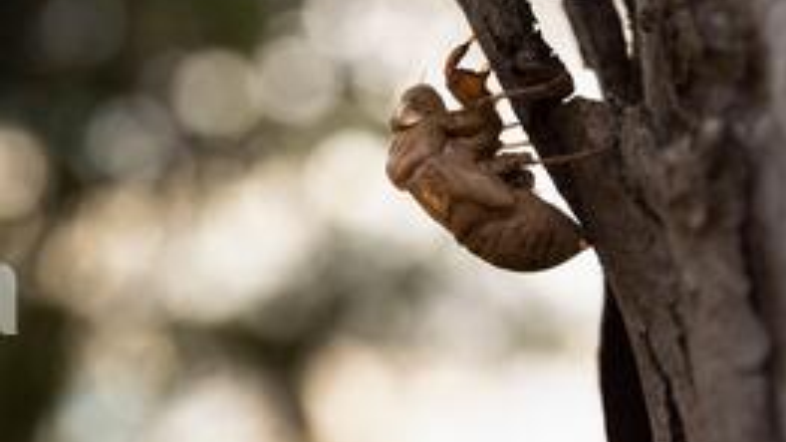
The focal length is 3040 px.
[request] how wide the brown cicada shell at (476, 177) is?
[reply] The brown cicada shell at (476, 177): about 0.014 meters.
